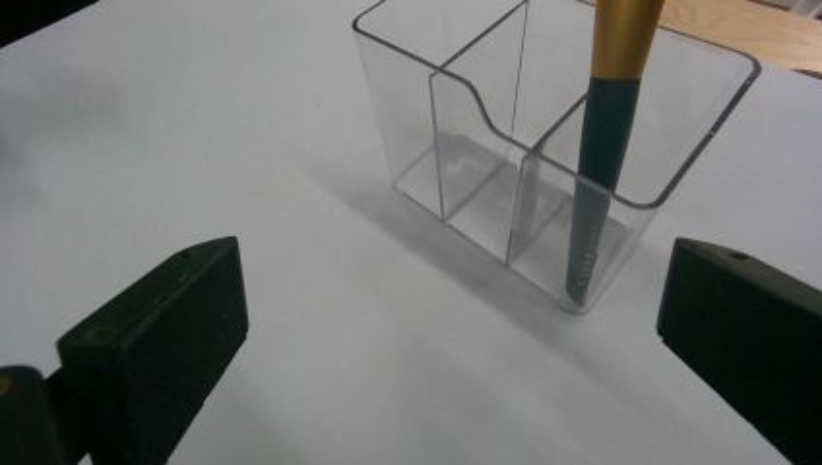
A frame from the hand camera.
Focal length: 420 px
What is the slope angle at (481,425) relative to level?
0 degrees
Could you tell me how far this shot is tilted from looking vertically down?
33 degrees
